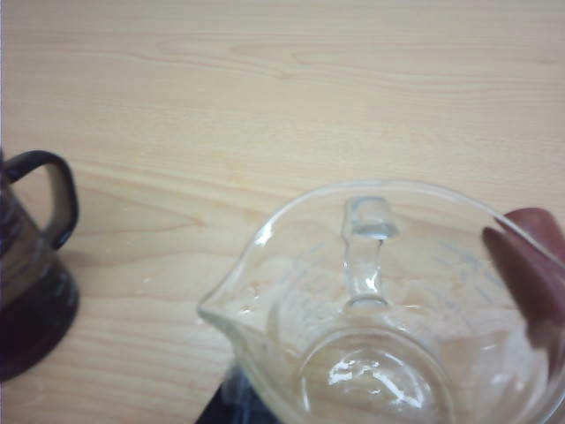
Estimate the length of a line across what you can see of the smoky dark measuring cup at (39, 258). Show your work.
Physical size ≈ 7.6 cm
Endpoints: (39, 151), (39, 359)
Apparent size = 359 − 151 = 208 px
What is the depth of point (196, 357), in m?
0.133
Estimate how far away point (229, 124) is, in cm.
23.4
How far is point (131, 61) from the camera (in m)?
0.309
